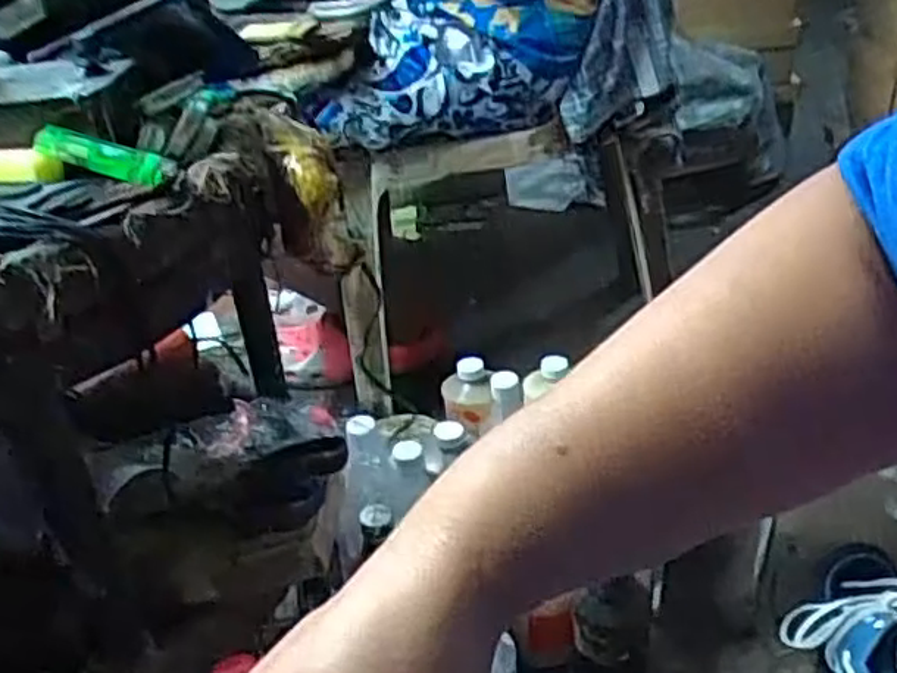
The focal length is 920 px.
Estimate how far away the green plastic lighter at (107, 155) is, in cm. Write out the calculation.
Endpoints: (34, 138), (166, 175)
Actual size ≈ 7.9 cm
Size in the image = sqrt((166 - 34)^2 + (175 - 138)^2) = 137 px
Depth = focal length * actual size / size in the image = 920 * 7.9 / 137 = 53.1 cm
